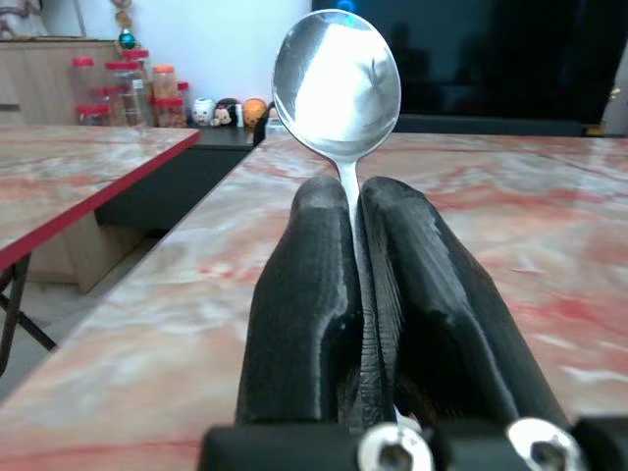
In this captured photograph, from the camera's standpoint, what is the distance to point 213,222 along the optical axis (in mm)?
427

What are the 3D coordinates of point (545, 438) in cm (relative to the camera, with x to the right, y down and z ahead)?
(3.9, 3.5, 6.6)

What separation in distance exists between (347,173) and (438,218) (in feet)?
0.15

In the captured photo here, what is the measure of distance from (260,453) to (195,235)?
0.36 metres

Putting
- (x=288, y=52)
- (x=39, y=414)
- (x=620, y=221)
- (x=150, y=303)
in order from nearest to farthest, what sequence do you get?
(x=288, y=52) → (x=39, y=414) → (x=150, y=303) → (x=620, y=221)

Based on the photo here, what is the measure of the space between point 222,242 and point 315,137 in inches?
11.12

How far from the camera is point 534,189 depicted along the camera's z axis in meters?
0.54

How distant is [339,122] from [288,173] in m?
0.45

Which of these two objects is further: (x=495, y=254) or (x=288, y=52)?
(x=495, y=254)

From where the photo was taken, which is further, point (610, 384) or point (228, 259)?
point (228, 259)

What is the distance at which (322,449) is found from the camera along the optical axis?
2.60 inches

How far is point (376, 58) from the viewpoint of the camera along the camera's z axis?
122 millimetres

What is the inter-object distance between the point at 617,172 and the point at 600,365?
493 mm

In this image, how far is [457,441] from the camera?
0.222 feet

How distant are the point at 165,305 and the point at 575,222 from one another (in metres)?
0.43

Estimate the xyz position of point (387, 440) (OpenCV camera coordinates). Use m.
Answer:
(0.012, 0.036, 0.069)

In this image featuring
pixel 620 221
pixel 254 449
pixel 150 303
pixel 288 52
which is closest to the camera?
pixel 254 449

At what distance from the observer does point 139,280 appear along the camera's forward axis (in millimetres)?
330

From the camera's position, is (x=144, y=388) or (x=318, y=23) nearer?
(x=318, y=23)

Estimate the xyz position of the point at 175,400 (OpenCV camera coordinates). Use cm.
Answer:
(-7.6, 9.1, 21.1)

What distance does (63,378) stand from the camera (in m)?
0.23

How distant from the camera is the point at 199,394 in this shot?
0.705ft

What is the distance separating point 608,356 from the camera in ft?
0.81
